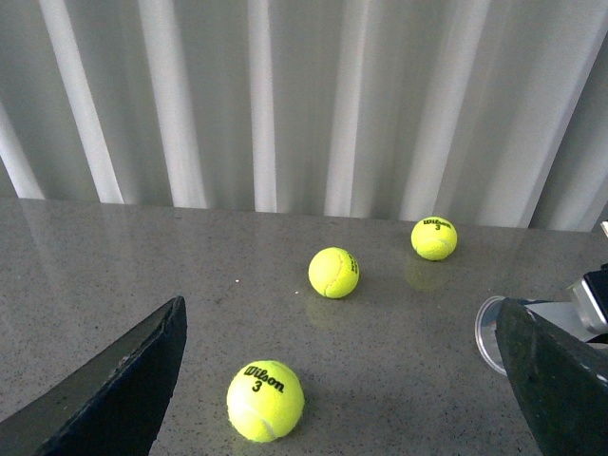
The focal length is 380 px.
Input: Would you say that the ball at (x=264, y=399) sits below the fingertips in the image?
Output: Yes.
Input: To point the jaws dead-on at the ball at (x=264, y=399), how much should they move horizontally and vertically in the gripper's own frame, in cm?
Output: In the tool frame, pointing the fingers straight at the ball at (x=264, y=399) calls for a shift of 4 cm to the left and 21 cm down.
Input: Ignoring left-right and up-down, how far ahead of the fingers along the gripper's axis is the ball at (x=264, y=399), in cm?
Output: The forward distance from the fingertips along the gripper's pointing direction to the ball at (x=264, y=399) is 12 cm.
